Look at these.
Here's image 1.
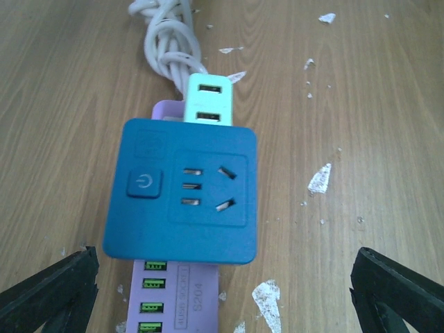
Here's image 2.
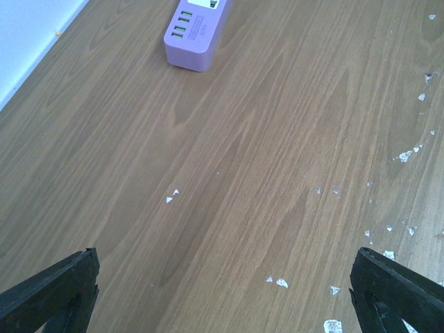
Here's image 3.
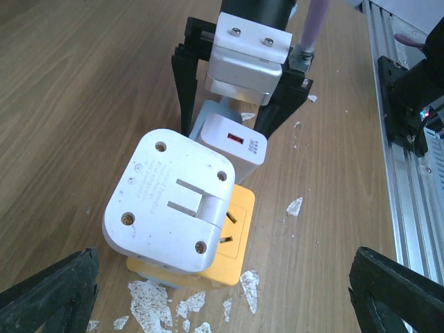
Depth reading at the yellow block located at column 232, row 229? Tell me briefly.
15.5 cm, roughly.
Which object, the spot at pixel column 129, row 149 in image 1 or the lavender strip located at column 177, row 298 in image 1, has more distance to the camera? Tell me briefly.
The farther one is the lavender strip located at column 177, row 298 in image 1.
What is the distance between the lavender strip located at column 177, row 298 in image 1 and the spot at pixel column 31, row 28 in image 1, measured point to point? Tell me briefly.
About 30.7 cm.
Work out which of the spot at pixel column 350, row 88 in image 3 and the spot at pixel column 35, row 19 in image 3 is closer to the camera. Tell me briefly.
Looks like the spot at pixel column 35, row 19 in image 3.
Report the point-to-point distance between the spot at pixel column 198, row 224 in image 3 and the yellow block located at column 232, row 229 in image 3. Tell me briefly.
That's roughly 3.1 cm.
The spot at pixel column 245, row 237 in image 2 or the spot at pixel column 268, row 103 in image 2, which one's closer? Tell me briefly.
The spot at pixel column 245, row 237 in image 2 sits closer.
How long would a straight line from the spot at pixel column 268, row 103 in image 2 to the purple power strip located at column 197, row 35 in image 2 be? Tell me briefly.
Somewhere around 10.4 cm.
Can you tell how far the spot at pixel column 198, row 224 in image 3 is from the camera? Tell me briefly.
Looks like 13.0 cm.
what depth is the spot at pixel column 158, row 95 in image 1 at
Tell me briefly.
I'd estimate 24.1 cm.
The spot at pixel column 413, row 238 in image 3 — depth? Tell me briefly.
Roughly 32.9 cm from the viewpoint.
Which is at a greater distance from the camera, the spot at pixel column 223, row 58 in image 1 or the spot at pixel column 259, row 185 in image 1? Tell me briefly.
I'd go with the spot at pixel column 223, row 58 in image 1.
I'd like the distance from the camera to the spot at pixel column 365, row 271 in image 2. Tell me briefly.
Roughly 8.8 cm.
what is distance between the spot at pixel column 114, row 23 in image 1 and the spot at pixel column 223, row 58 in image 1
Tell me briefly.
Roughly 12.3 cm in a straight line.
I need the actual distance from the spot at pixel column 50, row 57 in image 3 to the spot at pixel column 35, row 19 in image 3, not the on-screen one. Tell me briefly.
About 5.0 cm.
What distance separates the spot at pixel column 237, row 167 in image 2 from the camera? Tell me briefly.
Its depth is about 26.0 cm.
